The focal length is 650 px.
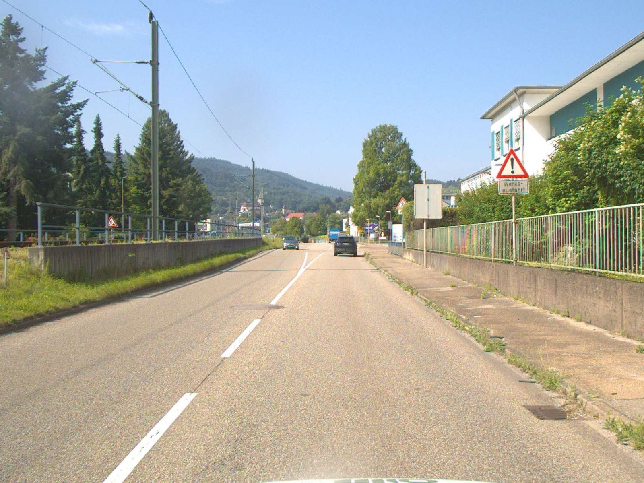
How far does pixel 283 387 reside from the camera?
6.84m

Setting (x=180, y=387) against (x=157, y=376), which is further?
(x=157, y=376)

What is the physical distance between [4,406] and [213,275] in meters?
20.3

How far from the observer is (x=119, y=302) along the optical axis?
612 inches

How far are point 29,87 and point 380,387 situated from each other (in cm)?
5345

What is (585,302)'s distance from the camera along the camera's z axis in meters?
11.1

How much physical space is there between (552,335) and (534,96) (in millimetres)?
24504

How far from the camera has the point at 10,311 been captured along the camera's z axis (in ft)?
36.8

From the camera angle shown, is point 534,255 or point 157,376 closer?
point 157,376

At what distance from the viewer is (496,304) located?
47.4ft

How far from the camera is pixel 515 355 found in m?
8.24

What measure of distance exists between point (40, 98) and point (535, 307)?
1923 inches

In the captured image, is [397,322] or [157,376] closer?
[157,376]

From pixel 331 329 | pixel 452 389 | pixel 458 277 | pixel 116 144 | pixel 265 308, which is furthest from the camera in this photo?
pixel 116 144

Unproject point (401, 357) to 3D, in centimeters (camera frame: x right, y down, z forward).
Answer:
(107, 147, 867)

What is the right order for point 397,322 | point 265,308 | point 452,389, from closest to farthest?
1. point 452,389
2. point 397,322
3. point 265,308

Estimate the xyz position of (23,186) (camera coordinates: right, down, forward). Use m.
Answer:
(-22.77, -4.02, 50.74)

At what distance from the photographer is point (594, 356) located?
25.7 ft

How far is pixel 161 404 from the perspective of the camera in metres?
6.05

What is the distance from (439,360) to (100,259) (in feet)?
43.5

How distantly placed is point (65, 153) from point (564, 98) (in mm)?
41277

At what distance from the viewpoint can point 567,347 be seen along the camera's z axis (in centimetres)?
869

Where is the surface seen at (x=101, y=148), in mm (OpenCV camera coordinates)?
(-26538, -10712, 79660)
